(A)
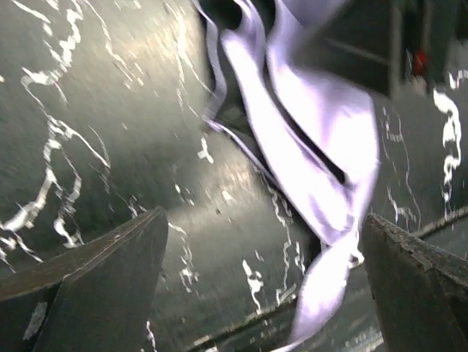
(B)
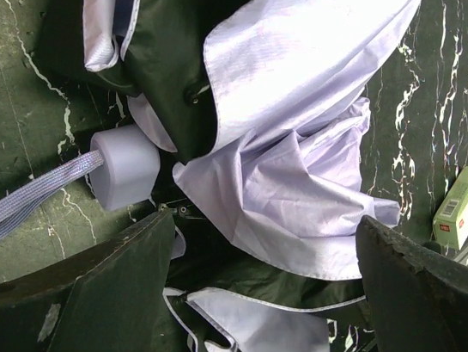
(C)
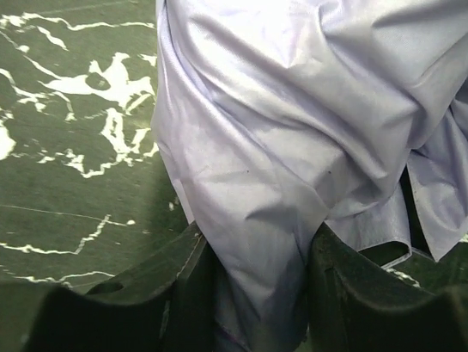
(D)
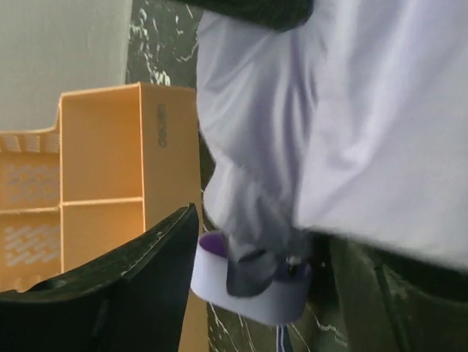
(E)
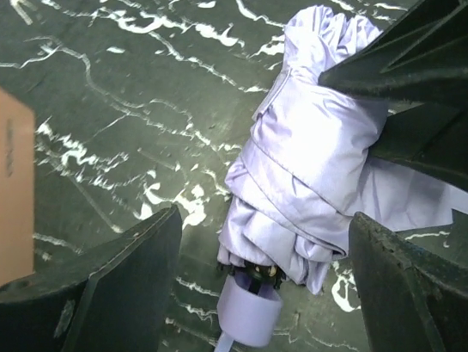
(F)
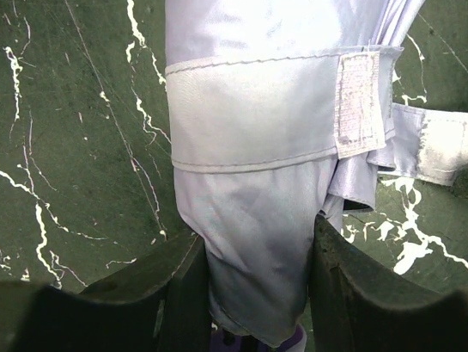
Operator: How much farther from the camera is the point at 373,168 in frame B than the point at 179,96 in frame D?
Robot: 9.2 centimetres
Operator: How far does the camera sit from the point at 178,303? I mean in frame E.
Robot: 22.7 centimetres
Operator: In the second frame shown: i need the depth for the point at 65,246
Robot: 20.4 centimetres
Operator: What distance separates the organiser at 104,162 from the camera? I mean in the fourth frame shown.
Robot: 30.8 centimetres
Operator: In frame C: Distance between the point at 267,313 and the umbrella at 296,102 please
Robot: 5.9 centimetres
